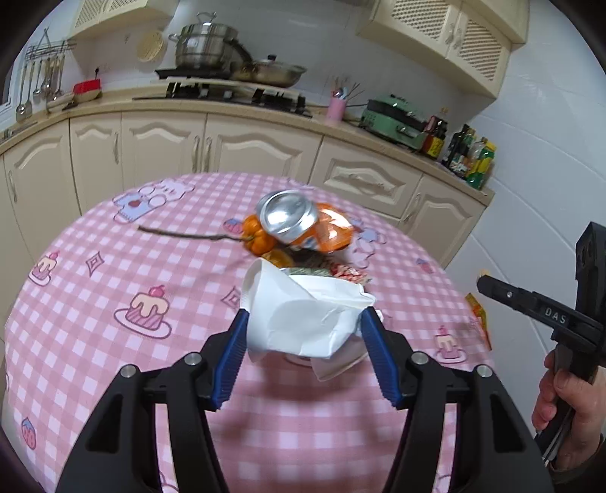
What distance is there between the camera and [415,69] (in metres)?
0.90

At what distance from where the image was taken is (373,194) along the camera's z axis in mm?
834

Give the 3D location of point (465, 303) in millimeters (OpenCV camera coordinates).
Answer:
(233, 73, 278)

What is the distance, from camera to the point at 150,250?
204 millimetres

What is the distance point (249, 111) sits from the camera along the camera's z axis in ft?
2.10

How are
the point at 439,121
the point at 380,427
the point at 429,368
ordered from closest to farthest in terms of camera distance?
the point at 429,368 < the point at 380,427 < the point at 439,121

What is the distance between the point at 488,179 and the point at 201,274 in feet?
3.98

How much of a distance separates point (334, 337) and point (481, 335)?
10.56 inches

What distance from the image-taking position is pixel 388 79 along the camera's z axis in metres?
0.96

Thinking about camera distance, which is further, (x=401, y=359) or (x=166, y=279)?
(x=166, y=279)

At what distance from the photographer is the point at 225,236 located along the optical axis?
25.4 cm

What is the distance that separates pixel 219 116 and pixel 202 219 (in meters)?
0.58

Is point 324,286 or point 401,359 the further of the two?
point 324,286

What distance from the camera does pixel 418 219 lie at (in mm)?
894

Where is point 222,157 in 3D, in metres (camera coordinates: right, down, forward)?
(-0.294, -0.340, 0.735)

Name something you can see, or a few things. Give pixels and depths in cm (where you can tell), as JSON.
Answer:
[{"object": "crumpled white tissue", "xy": [303, 315], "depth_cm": 10.0}, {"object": "pink checked tablecloth", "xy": [95, 303]}, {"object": "small orange fruit", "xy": [256, 237], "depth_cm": 23.5}, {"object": "crushed orange can", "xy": [299, 222], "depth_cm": 20.3}]

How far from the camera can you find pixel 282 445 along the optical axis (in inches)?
4.38

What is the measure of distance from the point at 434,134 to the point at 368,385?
1.17 m
